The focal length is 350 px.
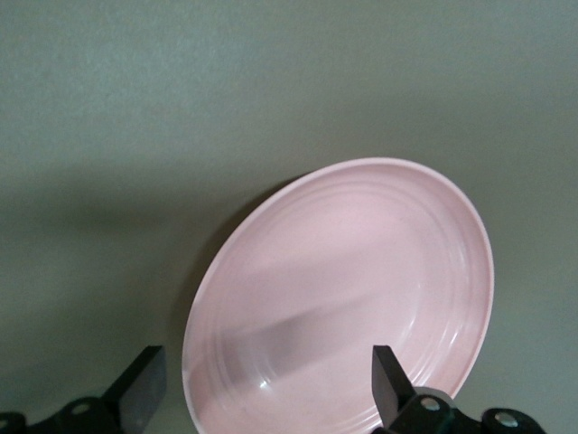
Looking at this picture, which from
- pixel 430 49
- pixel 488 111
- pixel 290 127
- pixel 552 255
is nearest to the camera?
pixel 290 127

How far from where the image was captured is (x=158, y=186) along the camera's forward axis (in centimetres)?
16.2

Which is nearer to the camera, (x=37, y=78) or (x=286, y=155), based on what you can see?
(x=37, y=78)

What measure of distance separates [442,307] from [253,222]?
6.11 inches

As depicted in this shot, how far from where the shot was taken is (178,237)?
0.171m

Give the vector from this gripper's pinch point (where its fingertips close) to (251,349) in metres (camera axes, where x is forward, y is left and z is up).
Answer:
(0.032, 0.012, -0.010)

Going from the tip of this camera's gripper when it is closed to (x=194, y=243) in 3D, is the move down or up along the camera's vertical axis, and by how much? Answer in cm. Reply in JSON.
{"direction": "up", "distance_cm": 5.1}

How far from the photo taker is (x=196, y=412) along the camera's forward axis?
0.166m

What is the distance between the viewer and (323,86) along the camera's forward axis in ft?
0.598

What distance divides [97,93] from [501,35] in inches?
9.25

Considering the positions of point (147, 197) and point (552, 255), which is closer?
point (147, 197)

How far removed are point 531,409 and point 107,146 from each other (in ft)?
1.323

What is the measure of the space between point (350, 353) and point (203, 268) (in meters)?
0.111

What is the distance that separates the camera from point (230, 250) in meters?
0.161

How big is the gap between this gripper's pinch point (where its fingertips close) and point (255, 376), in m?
0.046

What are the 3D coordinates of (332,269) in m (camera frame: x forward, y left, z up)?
(0.205, -0.024, -0.029)

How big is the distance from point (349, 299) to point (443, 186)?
0.282ft

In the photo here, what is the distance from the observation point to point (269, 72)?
0.170 metres

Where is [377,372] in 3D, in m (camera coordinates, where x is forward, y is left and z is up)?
(0.137, -0.034, -0.060)

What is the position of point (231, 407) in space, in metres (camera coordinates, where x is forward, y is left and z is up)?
(0.189, 0.033, -0.101)

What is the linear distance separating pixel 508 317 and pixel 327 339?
6.59 inches

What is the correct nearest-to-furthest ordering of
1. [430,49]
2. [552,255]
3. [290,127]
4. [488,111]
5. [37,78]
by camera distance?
[37,78], [290,127], [430,49], [488,111], [552,255]

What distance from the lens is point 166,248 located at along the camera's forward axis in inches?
6.68

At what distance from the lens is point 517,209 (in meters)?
0.259

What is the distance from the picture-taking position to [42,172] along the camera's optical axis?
5.68 inches

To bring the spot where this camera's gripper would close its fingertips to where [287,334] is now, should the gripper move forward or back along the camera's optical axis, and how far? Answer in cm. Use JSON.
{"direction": "forward", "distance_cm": 3.8}

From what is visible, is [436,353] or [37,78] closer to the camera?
[37,78]
